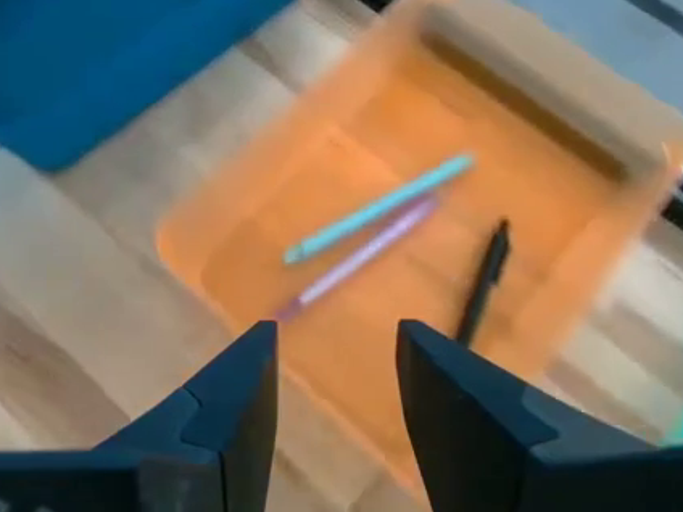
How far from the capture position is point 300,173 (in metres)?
0.346

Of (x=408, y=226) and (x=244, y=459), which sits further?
(x=408, y=226)

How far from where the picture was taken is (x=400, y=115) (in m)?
0.368

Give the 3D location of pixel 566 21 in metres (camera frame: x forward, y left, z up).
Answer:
(1.548, -0.641, 0.674)

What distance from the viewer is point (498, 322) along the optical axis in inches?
12.85

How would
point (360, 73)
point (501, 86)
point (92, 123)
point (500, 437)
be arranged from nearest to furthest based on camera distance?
point (500, 437)
point (92, 123)
point (360, 73)
point (501, 86)

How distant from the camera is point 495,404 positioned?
0.071 m

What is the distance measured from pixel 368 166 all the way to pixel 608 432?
29.9 centimetres

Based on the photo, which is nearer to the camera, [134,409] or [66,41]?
[134,409]

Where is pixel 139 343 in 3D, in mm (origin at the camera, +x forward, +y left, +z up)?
(298, 119, -52)

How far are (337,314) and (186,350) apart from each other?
92 mm

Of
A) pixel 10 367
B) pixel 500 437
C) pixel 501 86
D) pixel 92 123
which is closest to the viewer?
pixel 500 437

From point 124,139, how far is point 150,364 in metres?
0.154

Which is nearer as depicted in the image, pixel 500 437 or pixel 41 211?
pixel 500 437

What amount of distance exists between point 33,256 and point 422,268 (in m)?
0.243

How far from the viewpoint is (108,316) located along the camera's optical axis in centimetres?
30.1

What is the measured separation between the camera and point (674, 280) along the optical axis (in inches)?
13.81

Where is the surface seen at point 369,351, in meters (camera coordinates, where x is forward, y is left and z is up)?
(0.312, -0.016, -0.057)

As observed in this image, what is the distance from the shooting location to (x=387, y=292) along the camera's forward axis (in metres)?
0.326

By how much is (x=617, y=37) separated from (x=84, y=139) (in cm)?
164.4

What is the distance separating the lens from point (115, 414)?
0.283 m

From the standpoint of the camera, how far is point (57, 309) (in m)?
0.298

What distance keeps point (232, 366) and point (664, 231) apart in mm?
365
